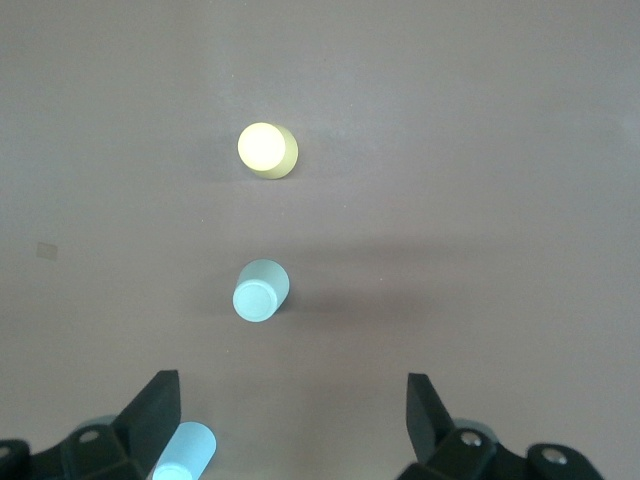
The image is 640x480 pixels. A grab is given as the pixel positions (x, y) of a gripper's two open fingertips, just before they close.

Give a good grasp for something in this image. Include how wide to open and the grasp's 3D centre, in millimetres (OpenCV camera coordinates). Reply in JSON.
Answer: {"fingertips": [[232, 276], [286, 307]], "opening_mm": 81, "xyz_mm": [-83, 66, 513]}

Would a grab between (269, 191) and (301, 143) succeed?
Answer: No

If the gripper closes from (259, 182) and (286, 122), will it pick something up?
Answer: Yes

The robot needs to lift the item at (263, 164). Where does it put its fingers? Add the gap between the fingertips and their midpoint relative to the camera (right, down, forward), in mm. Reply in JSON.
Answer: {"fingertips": [[255, 178], [282, 122]], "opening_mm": 78, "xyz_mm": [-67, -114, 486]}

